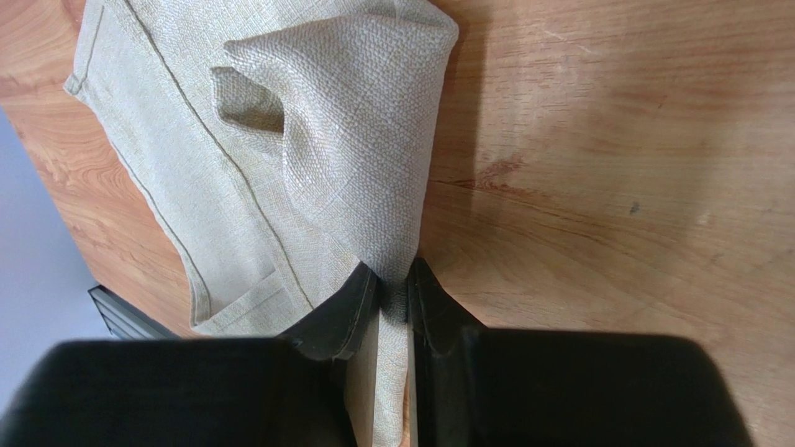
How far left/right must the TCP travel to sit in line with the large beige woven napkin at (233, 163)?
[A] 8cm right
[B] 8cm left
B
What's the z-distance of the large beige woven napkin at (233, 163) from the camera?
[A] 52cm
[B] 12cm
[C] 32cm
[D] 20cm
D
